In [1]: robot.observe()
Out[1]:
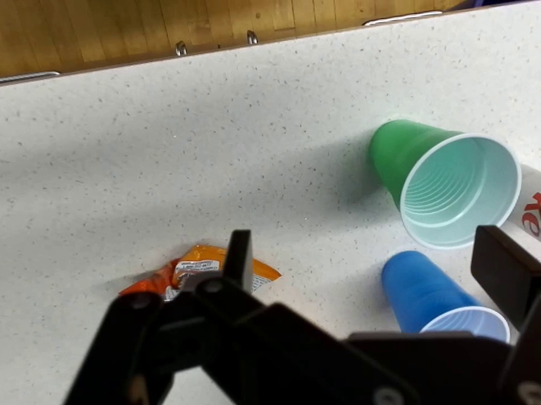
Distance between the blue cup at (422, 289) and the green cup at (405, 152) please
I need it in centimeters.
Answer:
Roughly 14.2cm.
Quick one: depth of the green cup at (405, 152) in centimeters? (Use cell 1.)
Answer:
Roughly 31.3cm.
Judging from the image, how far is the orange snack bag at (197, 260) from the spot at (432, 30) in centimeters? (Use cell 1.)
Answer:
Roughly 29.5cm.
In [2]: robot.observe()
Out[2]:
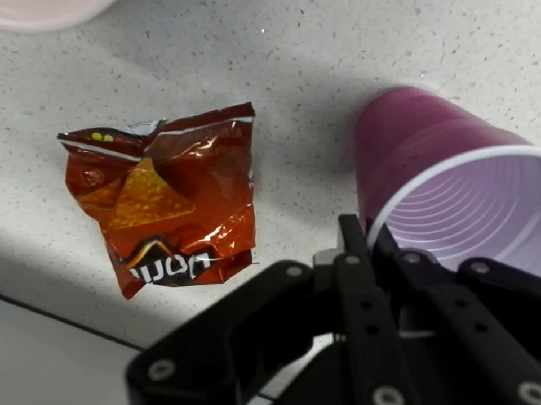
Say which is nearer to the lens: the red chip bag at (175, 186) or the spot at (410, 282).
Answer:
The spot at (410, 282).
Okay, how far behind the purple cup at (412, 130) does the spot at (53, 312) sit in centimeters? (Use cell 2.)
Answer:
Roughly 22.2cm.
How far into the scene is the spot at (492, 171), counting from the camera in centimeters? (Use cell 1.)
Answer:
Roughly 31.8cm.
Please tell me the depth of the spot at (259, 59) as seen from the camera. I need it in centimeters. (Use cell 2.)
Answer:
Roughly 23.7cm.
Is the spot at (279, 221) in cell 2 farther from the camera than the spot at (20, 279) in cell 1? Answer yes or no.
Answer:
No.
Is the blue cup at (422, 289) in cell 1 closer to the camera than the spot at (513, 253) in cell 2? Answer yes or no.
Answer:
No.
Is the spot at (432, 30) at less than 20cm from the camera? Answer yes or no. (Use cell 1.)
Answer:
No.
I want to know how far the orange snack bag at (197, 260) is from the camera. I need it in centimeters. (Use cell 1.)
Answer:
Roughly 38.0cm.
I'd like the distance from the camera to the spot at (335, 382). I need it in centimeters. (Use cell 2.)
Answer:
Roughly 8.2cm.
